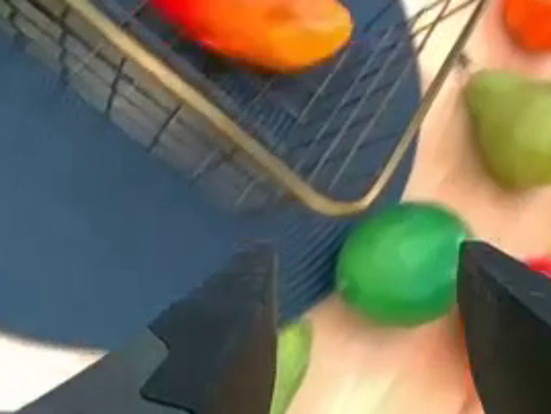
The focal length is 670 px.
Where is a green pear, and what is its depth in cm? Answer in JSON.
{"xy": [535, 117], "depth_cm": 42.4}
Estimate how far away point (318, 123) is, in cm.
41.5
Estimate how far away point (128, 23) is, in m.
0.378
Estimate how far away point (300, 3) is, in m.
0.369
